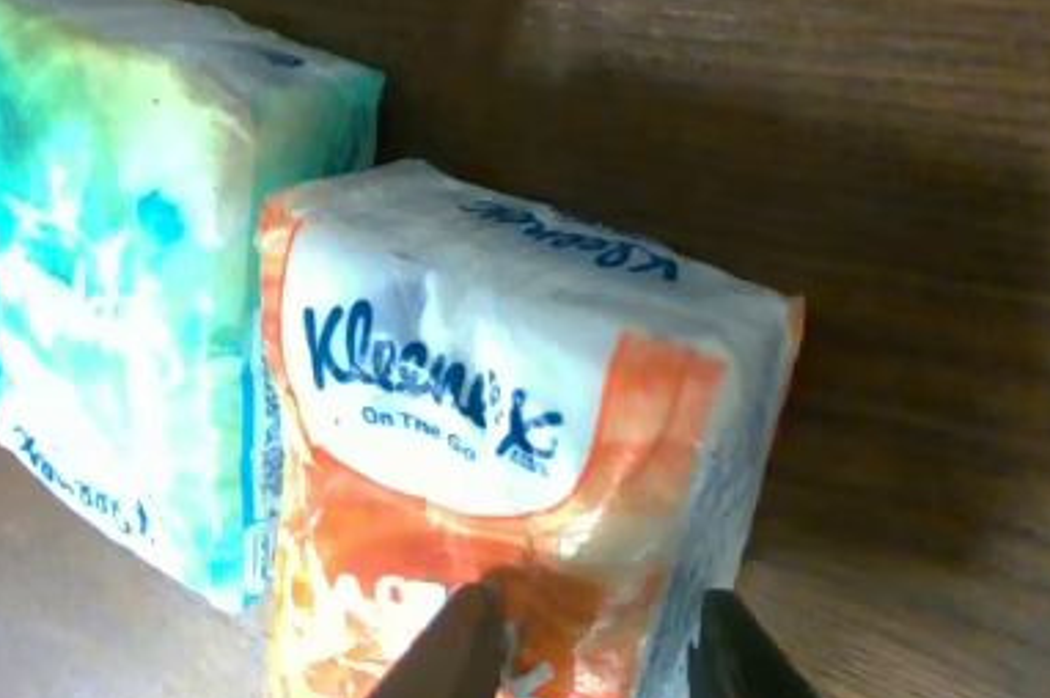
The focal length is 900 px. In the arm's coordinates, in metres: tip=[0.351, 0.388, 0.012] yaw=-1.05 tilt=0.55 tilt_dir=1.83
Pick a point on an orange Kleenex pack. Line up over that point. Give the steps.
Orange Kleenex pack: pixel (531, 372)
Going straight down, the gripper lands at: (592, 631)
Offset right in the image ≈ 0.001 m
Offset up in the image ≈ 0.033 m
Image right, in the arm's axes = (cos(yaw), sin(yaw)) = (cos(-1.05), sin(-1.05)) = (0.498, -0.867)
Image up, in the arm's axes = (-sin(yaw), cos(yaw)) = (0.867, 0.498)
Move = offset right · image right + offset up · image up = 0.001 · (0.498, -0.867) + 0.033 · (0.867, 0.498) = (0.029, 0.016) m
Goal = tip + move = (0.351, 0.388) + (0.029, 0.016) = (0.380, 0.404) m
Length of the move = √(0.029² + 0.016²) = 0.033 m
Lined up to begin with (within 0.02 m)? 0.033 ≥ 0.02, so no
